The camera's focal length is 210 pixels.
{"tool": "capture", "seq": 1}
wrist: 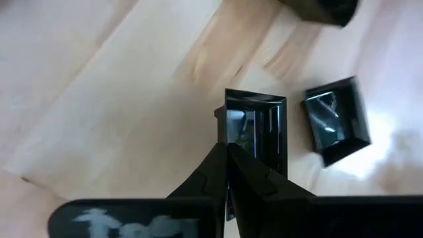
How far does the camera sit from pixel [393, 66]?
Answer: The distance between the lens and pixel [393, 66] is 232 millimeters.
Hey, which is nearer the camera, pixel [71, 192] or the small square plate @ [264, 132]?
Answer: In this photo, of pixel [71, 192] and the small square plate @ [264, 132], the one closer to the camera is pixel [71, 192].
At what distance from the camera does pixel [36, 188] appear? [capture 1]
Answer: Pixel [36, 188] appears at a camera distance of 110 millimeters.
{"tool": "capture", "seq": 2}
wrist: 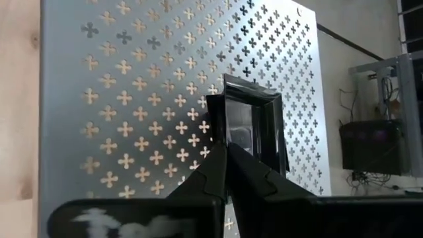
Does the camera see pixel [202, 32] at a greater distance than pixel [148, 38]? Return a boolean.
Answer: true
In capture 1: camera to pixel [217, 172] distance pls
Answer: The distance from the camera to pixel [217, 172] is 73 millimeters.
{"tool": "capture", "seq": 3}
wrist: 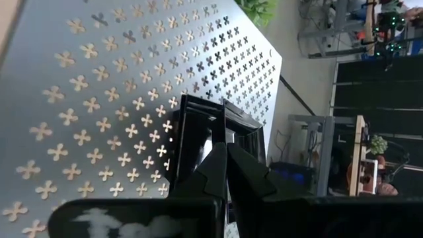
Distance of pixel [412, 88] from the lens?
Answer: Pixel [412, 88] sits 3139 millimeters from the camera.
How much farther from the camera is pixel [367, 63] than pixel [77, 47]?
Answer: The front-to-back separation from pixel [77, 47] back to pixel [367, 63] is 3411 millimeters.
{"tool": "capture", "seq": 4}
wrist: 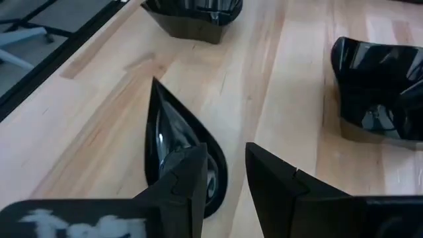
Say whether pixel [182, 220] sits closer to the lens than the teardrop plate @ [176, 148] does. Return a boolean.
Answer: true
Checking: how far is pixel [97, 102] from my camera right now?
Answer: The estimated depth of pixel [97, 102] from the camera is 174 millimeters.
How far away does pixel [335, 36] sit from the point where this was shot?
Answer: The depth of pixel [335, 36] is 220 millimeters.
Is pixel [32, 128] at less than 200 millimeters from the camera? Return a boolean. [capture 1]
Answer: true
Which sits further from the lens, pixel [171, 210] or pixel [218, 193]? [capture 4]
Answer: Of pixel [218, 193] and pixel [171, 210], the one sitting further away is pixel [218, 193].
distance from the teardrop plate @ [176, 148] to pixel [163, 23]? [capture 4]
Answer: Straight-line distance, the teardrop plate @ [176, 148] to pixel [163, 23]: 133 millimeters.
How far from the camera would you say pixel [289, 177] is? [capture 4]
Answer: The estimated depth of pixel [289, 177] from the camera is 69 millimeters.
